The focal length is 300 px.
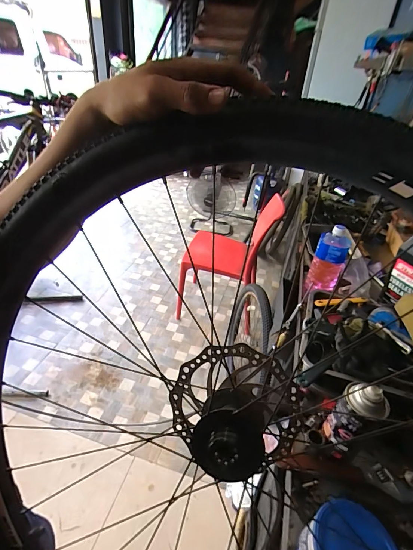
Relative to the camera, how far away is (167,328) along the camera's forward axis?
1.921 meters

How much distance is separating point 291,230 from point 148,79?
226.2cm

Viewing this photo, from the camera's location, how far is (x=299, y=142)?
0.859ft

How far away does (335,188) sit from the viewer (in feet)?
5.401

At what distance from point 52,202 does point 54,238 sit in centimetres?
3.9

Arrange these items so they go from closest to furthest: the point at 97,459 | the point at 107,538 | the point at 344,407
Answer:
the point at 344,407 < the point at 107,538 < the point at 97,459

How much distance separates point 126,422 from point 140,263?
1.382 metres

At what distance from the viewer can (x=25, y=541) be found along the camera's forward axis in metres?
0.336

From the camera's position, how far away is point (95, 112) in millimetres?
280

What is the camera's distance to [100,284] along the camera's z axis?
230.5 centimetres

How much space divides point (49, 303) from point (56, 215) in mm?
1915

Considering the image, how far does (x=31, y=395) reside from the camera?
57.62 inches

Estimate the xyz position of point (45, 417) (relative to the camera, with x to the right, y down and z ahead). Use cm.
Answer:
(-73.4, 64.8, 135.6)

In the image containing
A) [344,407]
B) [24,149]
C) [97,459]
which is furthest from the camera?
[24,149]

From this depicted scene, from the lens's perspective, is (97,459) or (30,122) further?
(30,122)

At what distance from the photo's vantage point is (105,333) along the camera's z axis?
1831mm

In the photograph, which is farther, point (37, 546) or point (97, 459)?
point (97, 459)

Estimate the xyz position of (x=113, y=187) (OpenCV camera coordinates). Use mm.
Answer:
(-93, -88, 299)

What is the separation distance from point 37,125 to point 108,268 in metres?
1.236

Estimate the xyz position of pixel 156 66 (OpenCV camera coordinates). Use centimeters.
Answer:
(-4.2, -17.5, 24.9)

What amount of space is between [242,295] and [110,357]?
795 millimetres

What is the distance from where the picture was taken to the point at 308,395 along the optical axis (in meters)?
0.635

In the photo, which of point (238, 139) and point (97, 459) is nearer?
point (238, 139)
